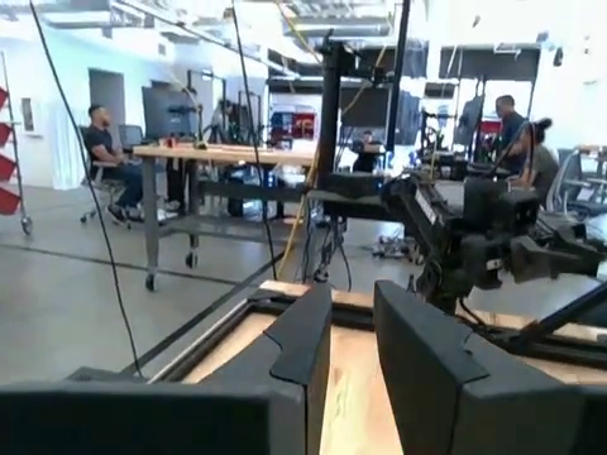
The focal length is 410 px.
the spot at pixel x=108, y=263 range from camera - 3.6 meters.
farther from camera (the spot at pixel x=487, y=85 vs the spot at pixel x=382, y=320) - The spot at pixel x=487, y=85.
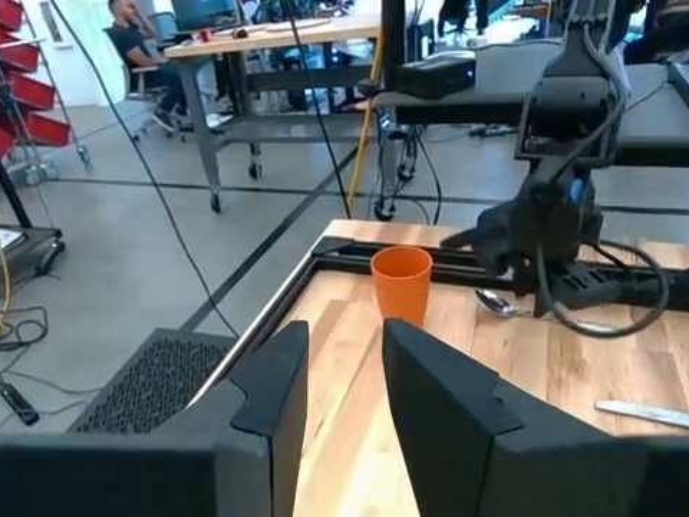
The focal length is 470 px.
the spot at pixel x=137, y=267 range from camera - 2.6 meters.
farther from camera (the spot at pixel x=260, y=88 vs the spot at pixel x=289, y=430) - The spot at pixel x=260, y=88.
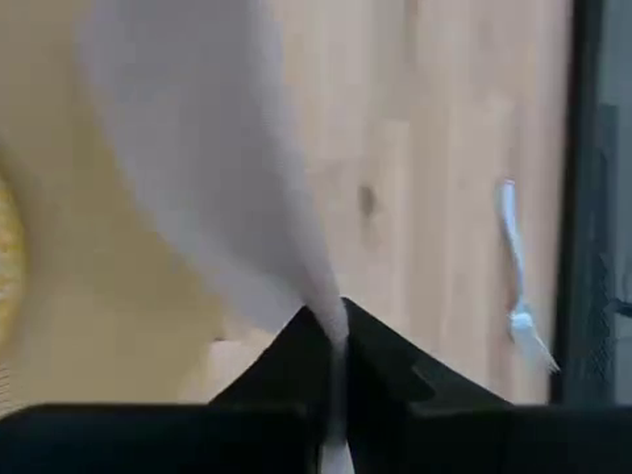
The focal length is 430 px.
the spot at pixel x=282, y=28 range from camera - 0.3 meters.
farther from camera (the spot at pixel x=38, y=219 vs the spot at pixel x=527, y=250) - The spot at pixel x=527, y=250.
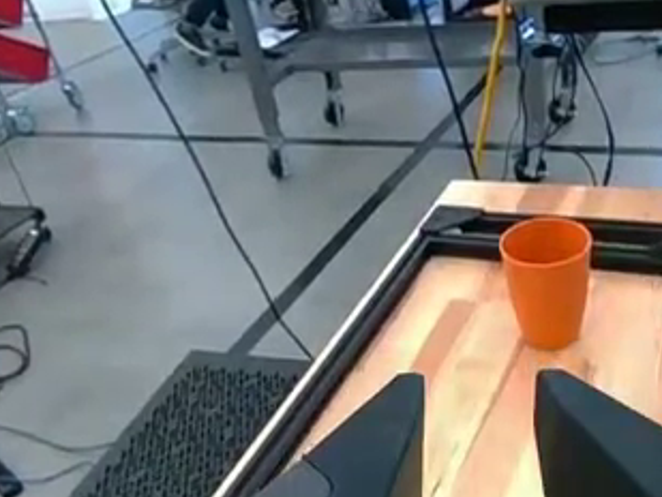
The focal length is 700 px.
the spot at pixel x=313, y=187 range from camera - 3.1 meters.
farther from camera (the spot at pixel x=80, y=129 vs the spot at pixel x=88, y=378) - The spot at pixel x=80, y=129.
